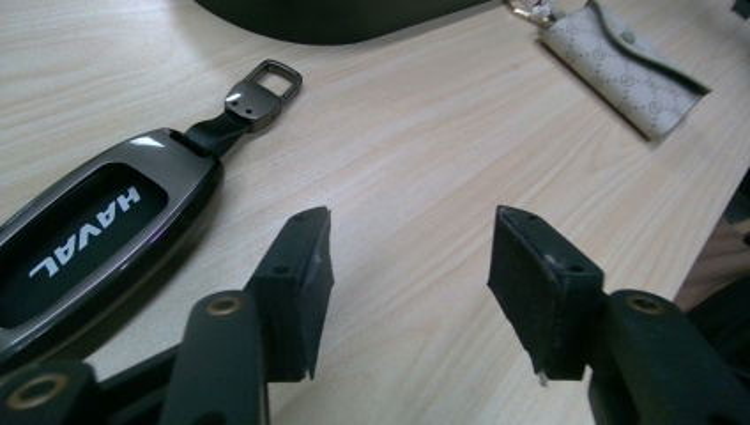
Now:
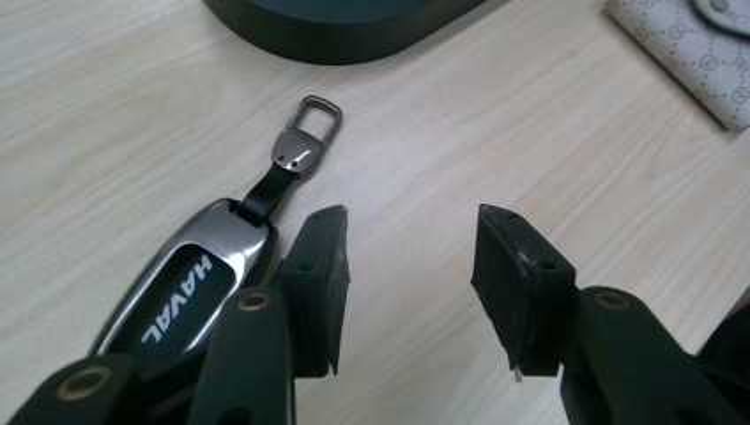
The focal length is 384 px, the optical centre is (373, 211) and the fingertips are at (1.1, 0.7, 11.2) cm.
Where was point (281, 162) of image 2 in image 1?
[235, 107]
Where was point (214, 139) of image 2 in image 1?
[162, 86]
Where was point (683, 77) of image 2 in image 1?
[608, 92]
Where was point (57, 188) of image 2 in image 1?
out of view
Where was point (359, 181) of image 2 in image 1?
[317, 142]
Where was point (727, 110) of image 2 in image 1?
[647, 120]
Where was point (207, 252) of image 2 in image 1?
[138, 172]
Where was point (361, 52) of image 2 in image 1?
[324, 30]
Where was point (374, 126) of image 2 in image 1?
[333, 97]
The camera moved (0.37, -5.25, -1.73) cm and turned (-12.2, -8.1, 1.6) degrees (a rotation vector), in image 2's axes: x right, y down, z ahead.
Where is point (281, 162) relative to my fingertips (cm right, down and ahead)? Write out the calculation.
Match in image 1: (235, 107)
Lens distortion: small
Without the rotation = (235, 107) rotated by (12.2, 8.1, -1.6) degrees = (281, 22)
Parallax in y = 22 - 162 = -140 px
Pixels from centre = 22 - 211 = -189 px
Depth = (focal length * move down - pixels from centre * move ahead) / parallax = (384 * (-5.25) - (-189) * (-1.73)) / (-140) = (-2016 - 326.97) / (-140) = -2342.97 / (-140) = 16.7 cm
Right of the camera = (x - centre x) * depth / focal length = (281 - 373) * 16.7 / 384 = -4.0 cm
Down from the camera = (y - centre y) * depth / focal length = (162 - 211) * 16.7 / 384 = -2.1 cm
From the fingertips = (right, down, depth) - fingertips = (-4.0, -2.1, 16.7) - (1.1, 0.7, 11.2) = (-5.1, -2.8, 5.5) cm
Between the fingers? no
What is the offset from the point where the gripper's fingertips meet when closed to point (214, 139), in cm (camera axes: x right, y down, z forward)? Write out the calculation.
Match in image 1: (162, 86)
Lens distortion: small
Without the rotation = (162, 86) rotated by (12.2, 8.1, -1.6) degrees = (208, 5)
Parallax in y = 5 - 139 = -134 px
Pixels from centre = 5 - 211 = -206 px
Depth = (focal length * move down - pixels from centre * move ahead) / parallax = (384 * (-5.25) - (-206) * (-1.73)) / (-134) = (-2016 - 356.38) / (-134) = -2372.38 / (-134) = 17.7 cm
Right of the camera = (x - centre x) * depth / focal length = (214 - 373) * 17.7 / 384 = -7.3 cm
Down from the camera = (y - centre y) * depth / focal length = (139 - 211) * 17.7 / 384 = -3.3 cm
From the fingertips = (right, down, depth) - fingertips = (-7.3, -3.3, 17.7) - (1.1, 0.7, 11.2) = (-8.4, -4.0, 6.5) cm
Between the fingers? no
